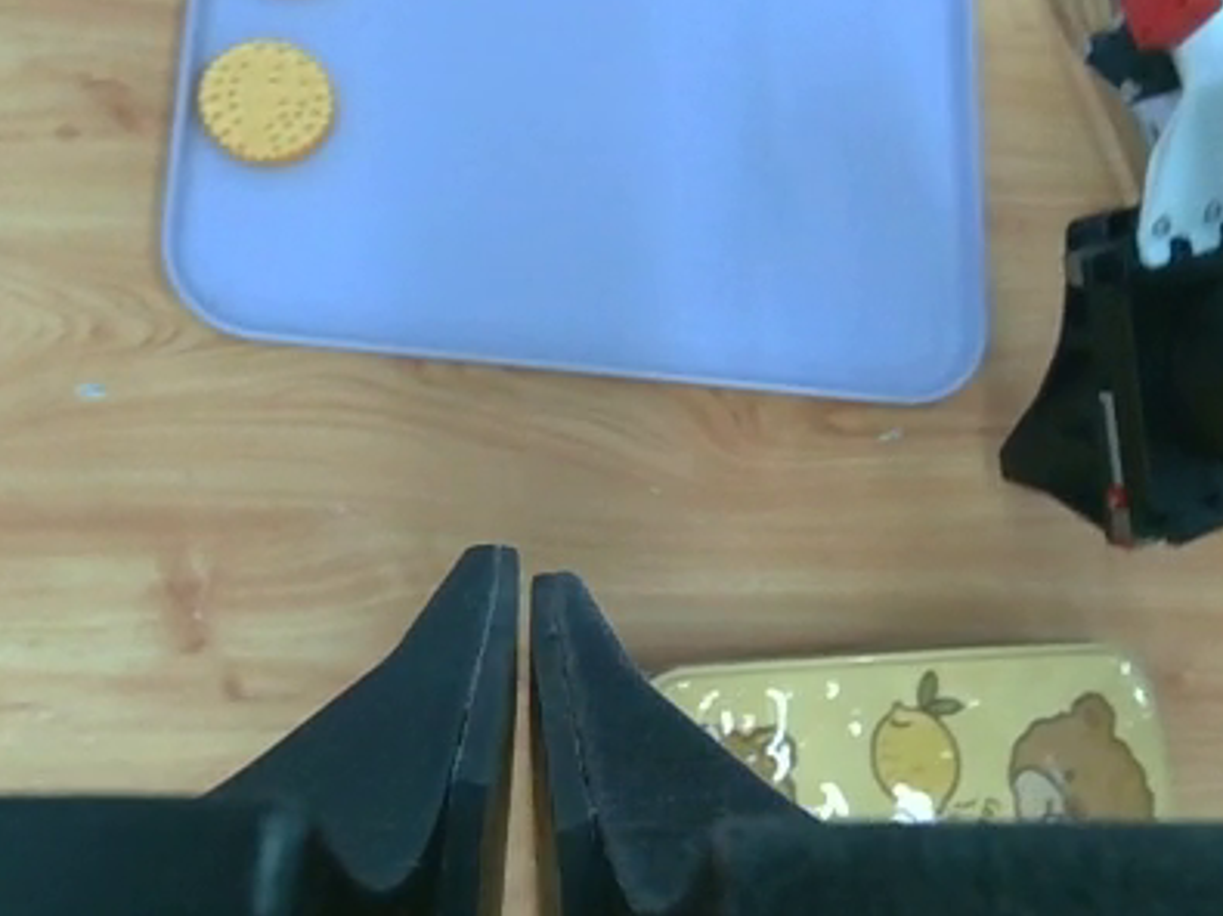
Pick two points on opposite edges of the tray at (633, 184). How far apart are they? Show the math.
True size ≈ 31.2 cm
Opposite edges: (183, 52), (975, 133)
Size in pixels = √((975 - 183)² + (133 - 52)²) = 796 px
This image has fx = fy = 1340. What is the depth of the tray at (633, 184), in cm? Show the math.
Distance from the camera = focal length · true size / size in pixels = 1340 · 31.2 / 796 = 52.5 cm
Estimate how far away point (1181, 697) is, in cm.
50.6
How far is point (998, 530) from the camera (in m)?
0.507
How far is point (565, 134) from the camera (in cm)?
50.5
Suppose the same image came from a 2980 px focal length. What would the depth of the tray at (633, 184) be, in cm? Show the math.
Distance from the camera = focal length · true size / size in pixels = 2980 · 31.2 / 796 = 116.8 cm
